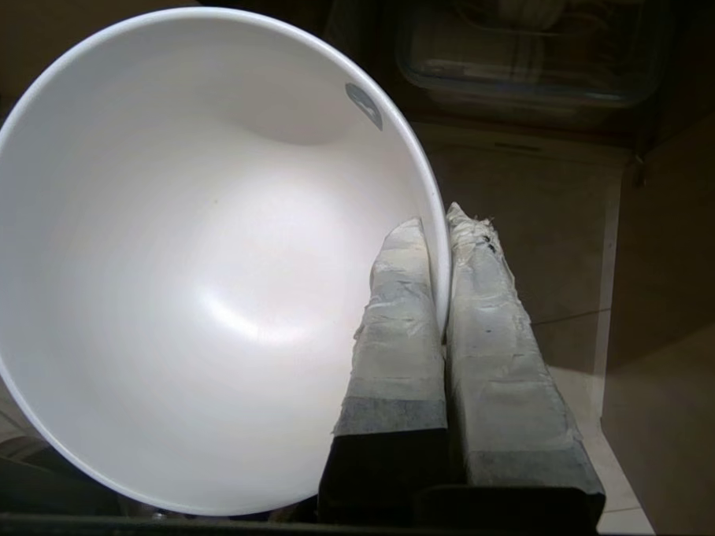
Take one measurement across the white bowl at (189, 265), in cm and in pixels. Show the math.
Physical size ≈ 11.7 cm
Endpoints: (53, 445), (348, 59)
Size in the image = √((348 − 53)² + (445 − 59)²) = 486 px
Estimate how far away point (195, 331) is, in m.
0.16
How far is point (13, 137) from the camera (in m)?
0.12
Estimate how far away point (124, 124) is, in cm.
13.7
